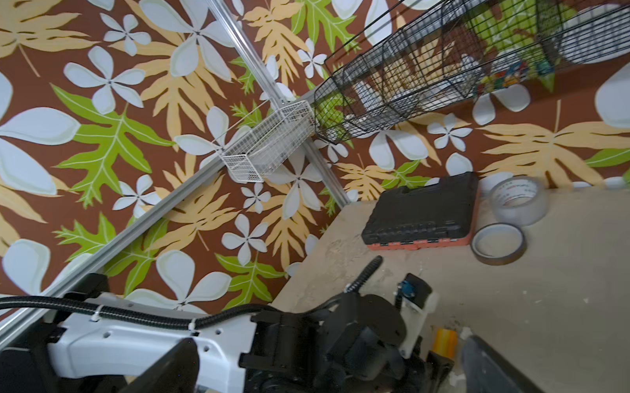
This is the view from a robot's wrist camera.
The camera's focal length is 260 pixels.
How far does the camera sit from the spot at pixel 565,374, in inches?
About 12.2 inches.
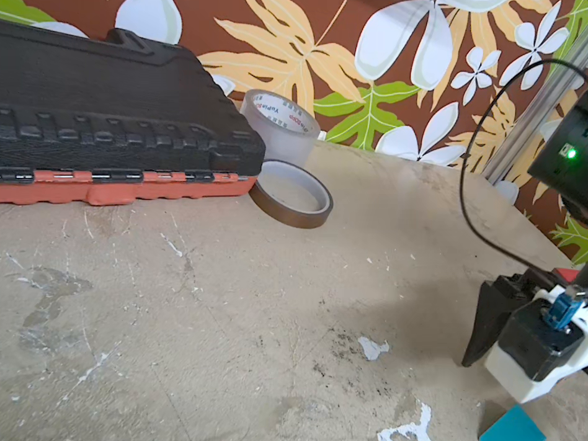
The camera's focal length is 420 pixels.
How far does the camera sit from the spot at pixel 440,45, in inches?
About 25.1 inches.
